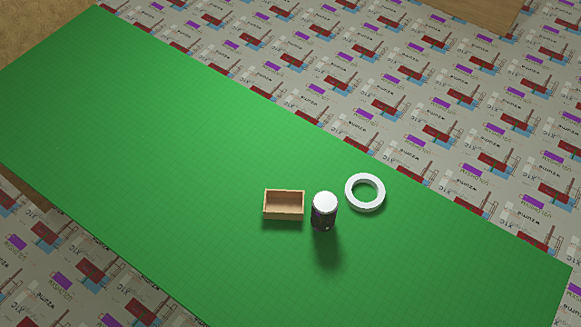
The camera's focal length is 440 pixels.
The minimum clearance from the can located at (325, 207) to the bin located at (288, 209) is 0.020 m.
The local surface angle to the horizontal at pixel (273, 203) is 0°.
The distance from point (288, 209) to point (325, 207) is 0.159 m.
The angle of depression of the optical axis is 58°.
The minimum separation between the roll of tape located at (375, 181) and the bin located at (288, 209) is 0.113 m.
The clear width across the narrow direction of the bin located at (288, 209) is 0.061 m.
